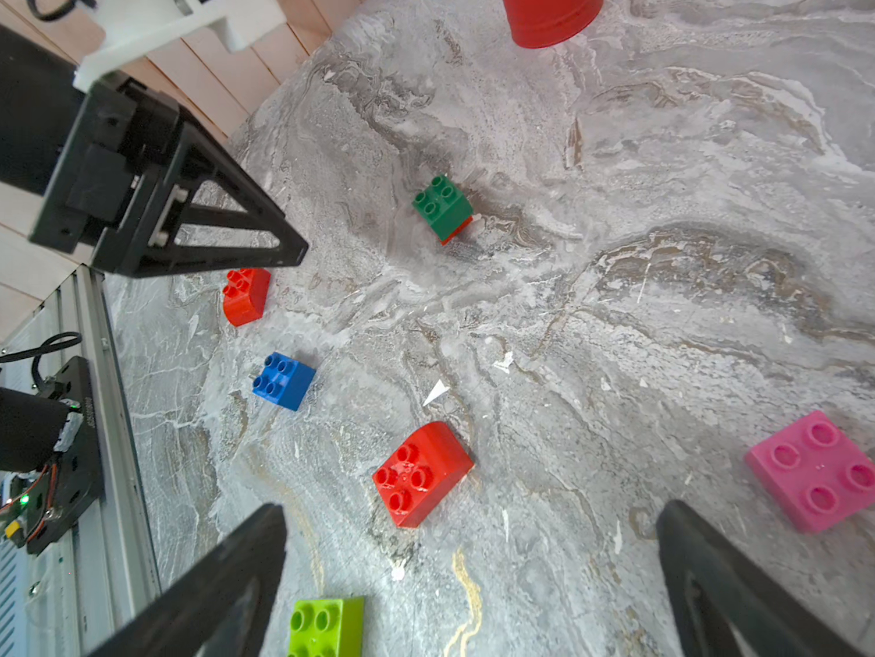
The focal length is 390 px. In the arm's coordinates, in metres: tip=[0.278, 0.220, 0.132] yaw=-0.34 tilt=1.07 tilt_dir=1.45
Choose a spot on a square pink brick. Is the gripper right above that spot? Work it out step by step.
Square pink brick: pixel (808, 463)
Spot straight below the gripper: (571, 547)
Error right in the image ≈ 0.101 m
Error up in the image ≈ 0.025 m
Image right, in the arm's axes = (cos(yaw), sin(yaw)) = (cos(-0.34), sin(-0.34)) = (0.943, -0.333)
Image up, in the arm's axes = (-sin(yaw), cos(yaw)) = (0.333, 0.943)
Move = error right × image right + error up × image up = 0.101 × (0.943, -0.333) + 0.025 × (0.333, 0.943) = (0.104, -0.010) m
Goal = tip + move = (0.278, 0.220) + (0.104, -0.010) = (0.382, 0.210) m
Distance to move = √(0.104² + (-0.010)²) = 0.104 m
Lined up (within 0.02 m)? 0.104 ≥ 0.02, so no
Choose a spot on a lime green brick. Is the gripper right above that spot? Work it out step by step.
Lime green brick: pixel (328, 621)
Spot straight below the gripper: (571, 547)
Error right in the image ≈ -0.122 m
Error up in the image ≈ -0.029 m
Image right, in the arm's axes = (cos(yaw), sin(yaw)) = (cos(-0.34), sin(-0.34)) = (0.943, -0.333)
Image up, in the arm's axes = (-sin(yaw), cos(yaw)) = (0.333, 0.943)
Move = error right × image right + error up × image up = -0.122 × (0.943, -0.333) + (-0.029) × (0.333, 0.943) = (-0.125, 0.013) m
Goal = tip + move = (0.278, 0.220) + (-0.125, 0.013) = (0.153, 0.233) m
Distance to move = √((-0.125)² + 0.013²) = 0.126 m
Lined up (within 0.02 m)? 0.126 ≥ 0.02, so no
